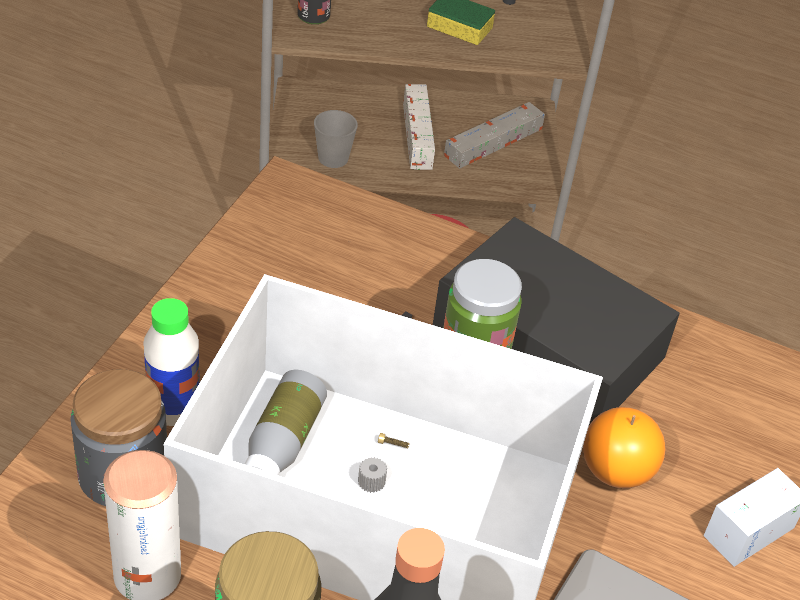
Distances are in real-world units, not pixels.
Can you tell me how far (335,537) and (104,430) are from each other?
0.199 meters

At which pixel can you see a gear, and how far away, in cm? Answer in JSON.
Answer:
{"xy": [372, 474], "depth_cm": 117.2}

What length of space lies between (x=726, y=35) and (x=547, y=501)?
2338 mm

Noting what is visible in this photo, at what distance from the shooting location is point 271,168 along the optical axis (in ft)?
4.825

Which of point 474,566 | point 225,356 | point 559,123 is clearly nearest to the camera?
point 474,566

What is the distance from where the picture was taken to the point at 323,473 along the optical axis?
1.192m

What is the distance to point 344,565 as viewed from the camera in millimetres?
1084

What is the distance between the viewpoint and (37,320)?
8.081ft

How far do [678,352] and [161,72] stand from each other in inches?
75.47

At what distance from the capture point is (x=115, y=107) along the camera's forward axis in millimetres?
2900

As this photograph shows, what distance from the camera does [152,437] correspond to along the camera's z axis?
1.105m

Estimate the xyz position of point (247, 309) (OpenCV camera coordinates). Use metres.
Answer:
(-0.128, 0.008, 1.158)

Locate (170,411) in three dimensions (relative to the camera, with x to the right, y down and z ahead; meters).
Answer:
(-0.199, 0.097, 1.203)

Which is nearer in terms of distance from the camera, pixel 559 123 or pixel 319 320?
pixel 319 320

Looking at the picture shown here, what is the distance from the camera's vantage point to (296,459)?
120.0 cm

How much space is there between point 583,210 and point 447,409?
163.7 centimetres

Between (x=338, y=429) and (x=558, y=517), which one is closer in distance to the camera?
(x=558, y=517)

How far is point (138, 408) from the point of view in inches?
43.34
